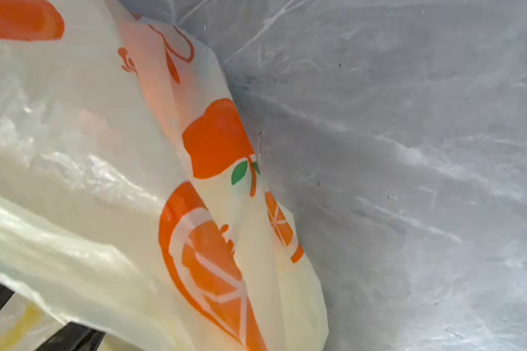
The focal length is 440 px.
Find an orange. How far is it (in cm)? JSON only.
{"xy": [204, 270], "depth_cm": 12.1}
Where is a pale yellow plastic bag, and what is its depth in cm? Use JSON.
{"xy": [14, 130], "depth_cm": 12.0}
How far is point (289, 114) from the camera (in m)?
0.246
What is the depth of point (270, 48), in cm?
25.1
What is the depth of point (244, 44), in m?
0.258
